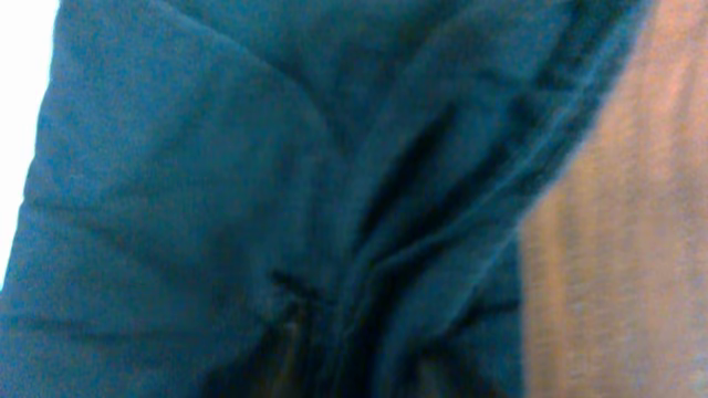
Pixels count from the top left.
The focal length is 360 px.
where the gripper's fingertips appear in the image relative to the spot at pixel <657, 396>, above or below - Above.
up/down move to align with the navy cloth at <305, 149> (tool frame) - Up by 3 centimeters.
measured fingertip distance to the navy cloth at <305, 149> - 7 centimeters.
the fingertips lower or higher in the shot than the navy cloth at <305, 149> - Lower.
